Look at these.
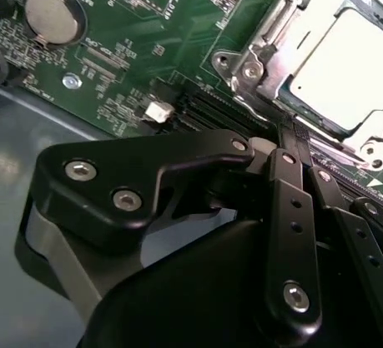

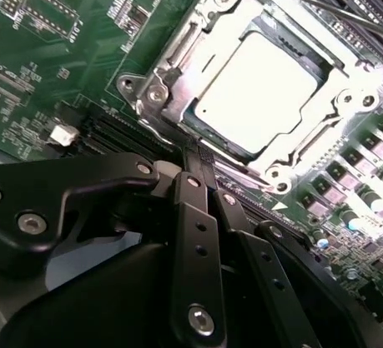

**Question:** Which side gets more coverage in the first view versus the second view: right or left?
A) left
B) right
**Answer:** A

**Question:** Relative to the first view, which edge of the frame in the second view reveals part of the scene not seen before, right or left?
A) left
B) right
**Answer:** B

